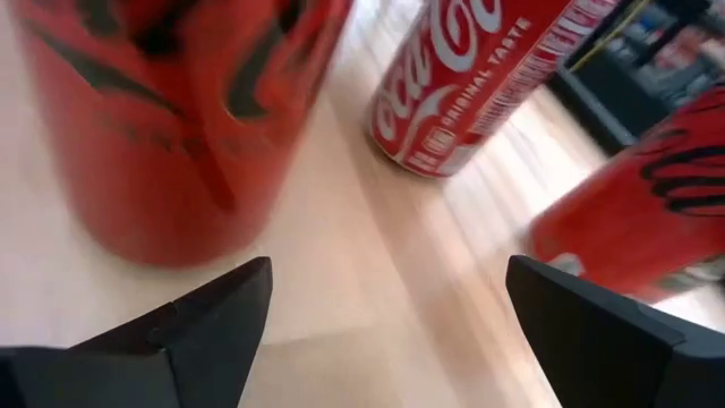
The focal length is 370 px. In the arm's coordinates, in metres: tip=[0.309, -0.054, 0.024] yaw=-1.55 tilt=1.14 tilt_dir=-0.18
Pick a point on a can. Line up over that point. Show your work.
Can: pixel (159, 102)
Going straight down, the gripper lands at: (346, 319)
Gap right in the image ≈ -0.068 m
Gap up in the image ≈ 0.003 m
Image right, in the arm's axes = (cos(yaw), sin(yaw)) = (cos(-1.55), sin(-1.55)) = (0.021, -1.000)
Image up, in the arm's axes = (-sin(yaw), cos(yaw)) = (1.000, 0.021)
Move = gap right × image right + gap up × image up = -0.068 × (0.021, -1.000) + 0.003 × (1.000, 0.021) = (0.002, 0.068) m
New position = tip + move = (0.309, -0.054) + (0.002, 0.068) = (0.311, 0.014) m
Length of the move = √(0.002² + 0.068²) = 0.068 m
Lined up before the move (within 0.02 m)? 0.068 ≥ 0.02, so no
